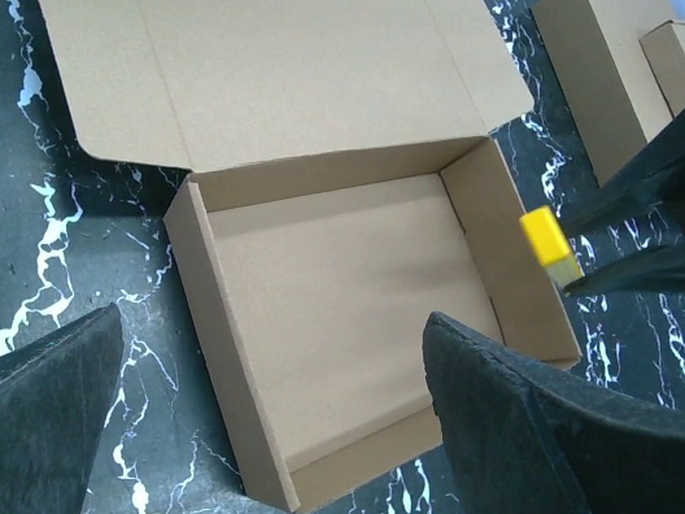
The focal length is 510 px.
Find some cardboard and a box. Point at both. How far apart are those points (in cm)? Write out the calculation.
Cardboard: pixel (672, 44), depth ~ 53.3 cm
Box: pixel (330, 83), depth ~ 34.6 cm
Gap in the image plane ~ 39.9 cm
Depth gap = 53.3 - 34.6 = 18.7 cm
Distance = sqrt(gap in the image plane**2 + depth gap**2) = sqrt(39.9**2 + 18.7**2) = 44.1 cm
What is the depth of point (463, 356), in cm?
11.6
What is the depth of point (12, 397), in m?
0.088
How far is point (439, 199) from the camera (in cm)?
44.0
